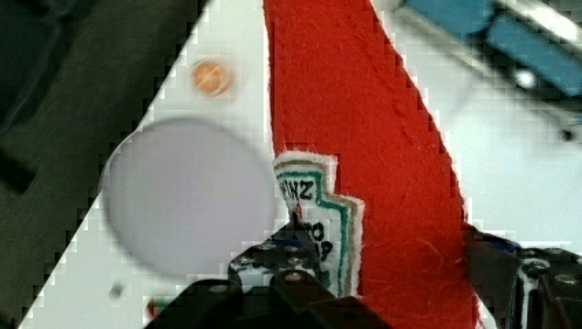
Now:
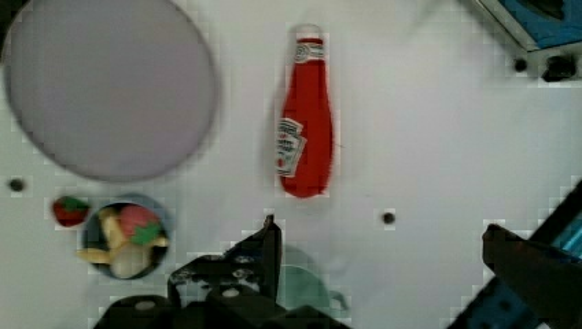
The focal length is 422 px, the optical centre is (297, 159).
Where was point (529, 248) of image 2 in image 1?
on the gripper
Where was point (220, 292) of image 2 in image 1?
on the gripper
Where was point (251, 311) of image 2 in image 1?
on the gripper
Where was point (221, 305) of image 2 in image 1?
on the gripper
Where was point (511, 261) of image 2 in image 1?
on the gripper
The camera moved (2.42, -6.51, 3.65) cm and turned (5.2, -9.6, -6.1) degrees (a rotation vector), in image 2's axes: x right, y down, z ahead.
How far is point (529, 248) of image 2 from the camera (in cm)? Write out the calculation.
Match in image 1: it moves with the camera, so can't triangulate
Depth ≈ 13.9 cm
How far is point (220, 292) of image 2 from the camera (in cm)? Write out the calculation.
Match in image 1: it moves with the camera, so can't triangulate
Depth ≈ 10.1 cm
